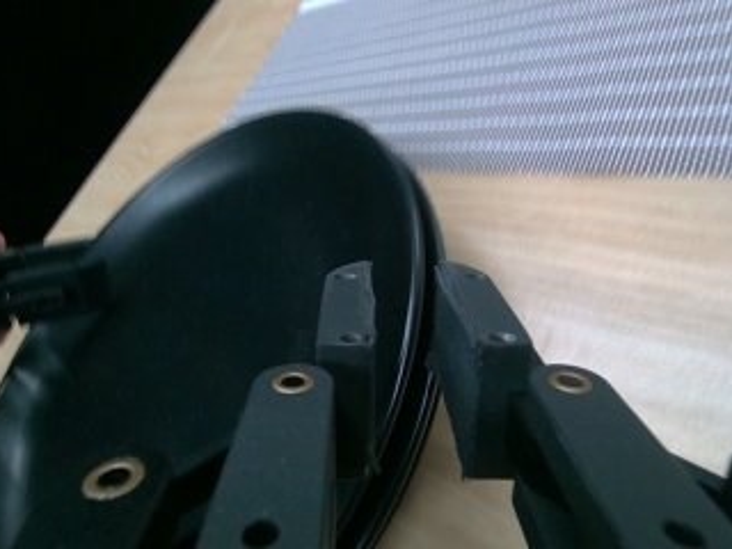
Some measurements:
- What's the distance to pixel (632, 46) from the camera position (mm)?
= 187
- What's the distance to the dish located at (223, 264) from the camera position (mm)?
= 223
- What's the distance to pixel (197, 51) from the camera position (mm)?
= 473
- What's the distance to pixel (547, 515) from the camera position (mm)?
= 64
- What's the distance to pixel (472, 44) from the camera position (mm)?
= 242
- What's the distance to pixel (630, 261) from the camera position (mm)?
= 148
